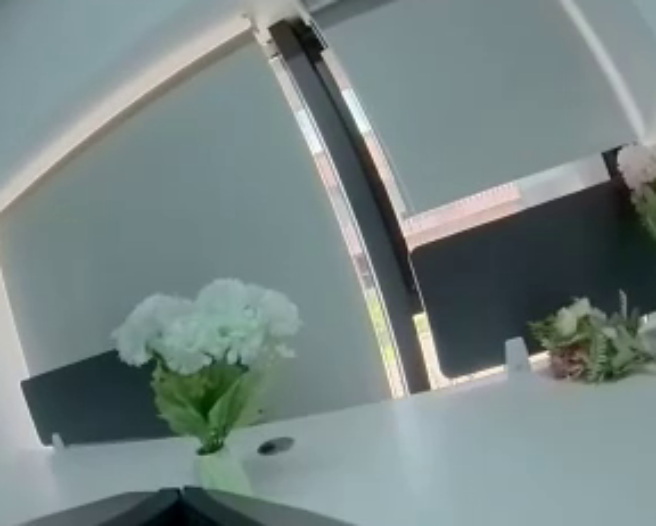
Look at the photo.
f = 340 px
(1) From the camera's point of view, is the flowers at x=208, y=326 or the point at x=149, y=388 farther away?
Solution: The point at x=149, y=388
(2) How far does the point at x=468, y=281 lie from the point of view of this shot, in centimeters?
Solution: Roughly 58.8cm
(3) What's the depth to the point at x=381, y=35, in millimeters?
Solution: Roughly 855mm
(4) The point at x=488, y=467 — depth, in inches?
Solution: Roughly 13.5in
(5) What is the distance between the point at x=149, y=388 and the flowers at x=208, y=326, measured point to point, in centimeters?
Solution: Roughly 59.0cm
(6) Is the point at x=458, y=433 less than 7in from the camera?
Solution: No
